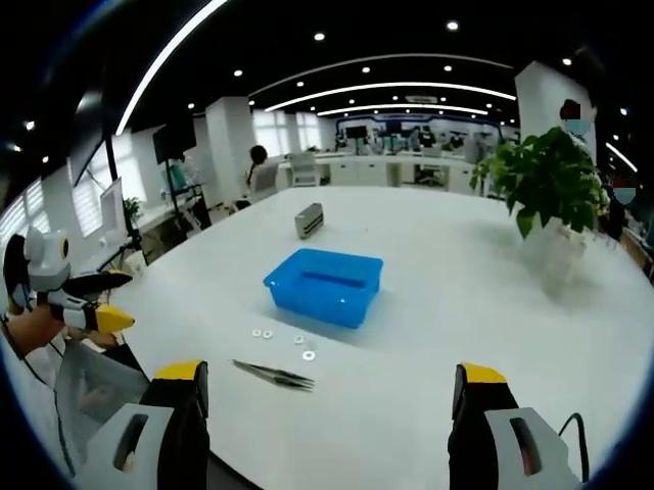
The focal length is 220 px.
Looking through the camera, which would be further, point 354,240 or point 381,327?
point 354,240

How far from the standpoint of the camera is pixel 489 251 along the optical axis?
0.423 meters

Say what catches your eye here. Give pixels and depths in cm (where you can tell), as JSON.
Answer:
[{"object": "potted plant", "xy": [547, 179]}, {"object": "blue plastic container", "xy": [324, 287], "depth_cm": 38.9}]

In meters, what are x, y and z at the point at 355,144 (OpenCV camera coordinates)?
(0.680, -3.111, 5.105)

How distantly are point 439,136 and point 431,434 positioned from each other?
582.6 centimetres

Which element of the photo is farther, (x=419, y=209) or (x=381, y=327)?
(x=419, y=209)

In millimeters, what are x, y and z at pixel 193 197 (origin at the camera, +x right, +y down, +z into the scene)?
(-1540, -731, 2032)

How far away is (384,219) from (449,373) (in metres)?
0.513

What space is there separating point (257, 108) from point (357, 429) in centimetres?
646.5

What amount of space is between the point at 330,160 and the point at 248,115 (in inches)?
101.71

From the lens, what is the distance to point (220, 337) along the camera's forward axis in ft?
0.996

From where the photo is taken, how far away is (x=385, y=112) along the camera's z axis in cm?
479.1

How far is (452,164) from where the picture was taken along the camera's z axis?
2.070 meters

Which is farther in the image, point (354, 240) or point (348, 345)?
point (354, 240)

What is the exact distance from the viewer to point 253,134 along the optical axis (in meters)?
3.896

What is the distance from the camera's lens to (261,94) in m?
3.845

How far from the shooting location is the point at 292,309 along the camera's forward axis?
34.4cm

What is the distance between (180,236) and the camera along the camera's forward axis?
2.160 meters
